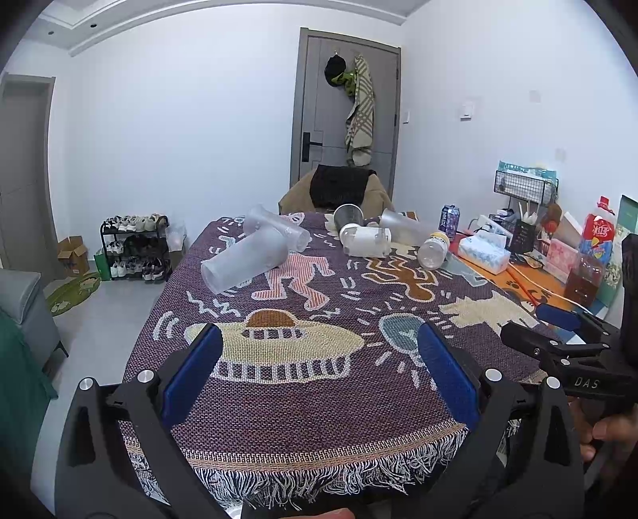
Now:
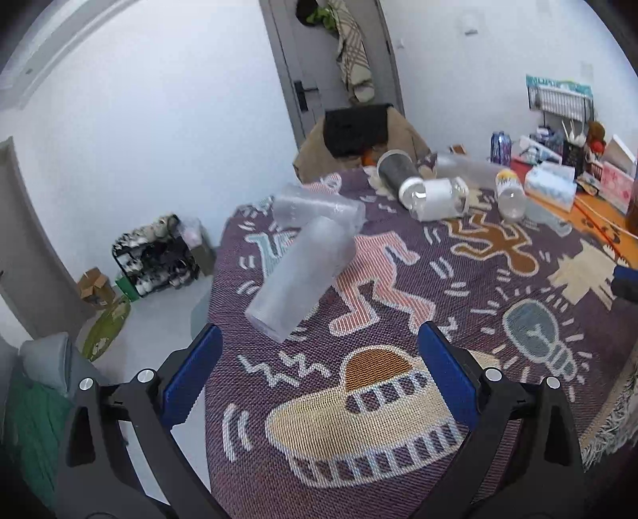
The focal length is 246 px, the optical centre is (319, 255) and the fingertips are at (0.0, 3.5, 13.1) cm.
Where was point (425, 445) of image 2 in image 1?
[284, 370]
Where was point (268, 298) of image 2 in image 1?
[219, 260]
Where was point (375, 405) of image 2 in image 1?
[261, 337]
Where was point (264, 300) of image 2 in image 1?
[215, 260]
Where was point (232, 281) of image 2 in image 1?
[199, 255]
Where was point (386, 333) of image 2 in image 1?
[287, 304]
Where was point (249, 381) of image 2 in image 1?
[187, 305]
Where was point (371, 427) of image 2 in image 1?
[252, 348]
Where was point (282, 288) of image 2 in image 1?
[229, 258]
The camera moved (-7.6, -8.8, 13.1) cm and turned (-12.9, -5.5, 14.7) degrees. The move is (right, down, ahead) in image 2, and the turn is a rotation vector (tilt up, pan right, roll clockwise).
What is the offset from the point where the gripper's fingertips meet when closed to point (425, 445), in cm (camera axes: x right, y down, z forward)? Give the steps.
Match in image 1: (284, 370)
Lens distortion: too large to triangulate
Depth by eye ≈ 14.6 cm
Right of the camera ≈ 8.9 cm
Down from the camera ≈ 16.0 cm
From the fingertips = (right, down, depth) - fingertips = (8.9, 16.0, 14.6) - (0.0, 3.5, 13.1) = (8.9, 12.5, 1.5) cm
Would closing now pinch that exact spot? no
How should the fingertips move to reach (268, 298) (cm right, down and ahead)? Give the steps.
Match in image 1: (219, 260)
Lens distortion: small
With the camera's turn undone = (219, 260) rotated by (12.9, 5.5, -14.7) degrees = (242, 227)
Disparity in y = 227 - 298 = -71 px
Pixels from centre = 227 - 255 = -28 px
Depth = (focal length × move down - pixels from centre × move ahead) / disparity = (246 × (-8.8) - (-28) × 13.1) / (-71) = (-2164.8 - (-366.8)) / (-71) = -1798 / (-71) = 25.3 cm
Right of the camera = (x - centre x) × depth / focal length = (268 - 319) × 25.3 / 246 = -5.2 cm
Down from the camera = (y - centre y) × depth / focal length = (298 - 255) × 25.3 / 246 = 4.4 cm
From the fingertips = (right, down, depth) - fingertips = (-5.2, 4.4, 25.3) - (0.0, 3.5, 13.1) = (-5.2, 0.9, 12.2) cm
Would closing now pinch that exact spot? no
